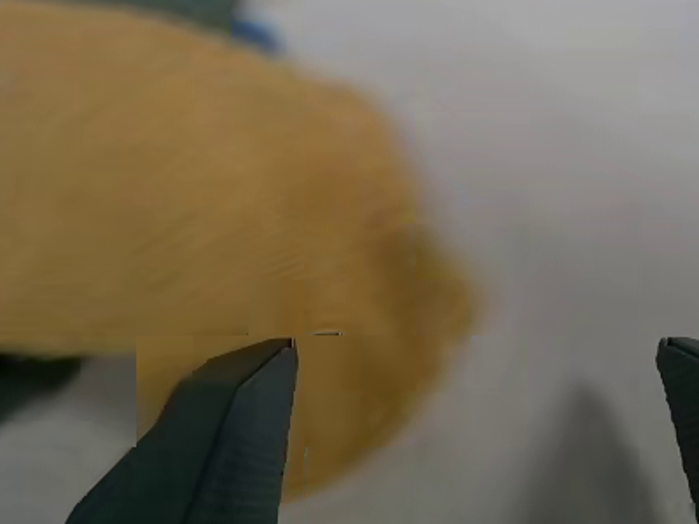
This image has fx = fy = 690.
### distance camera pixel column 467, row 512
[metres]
~0.099m

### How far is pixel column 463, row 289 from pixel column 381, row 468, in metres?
~0.035m

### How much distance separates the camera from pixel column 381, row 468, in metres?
~0.104m

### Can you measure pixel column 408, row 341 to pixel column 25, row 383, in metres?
~0.062m

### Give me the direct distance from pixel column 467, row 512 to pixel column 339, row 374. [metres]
~0.030m

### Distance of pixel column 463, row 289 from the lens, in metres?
~0.121m

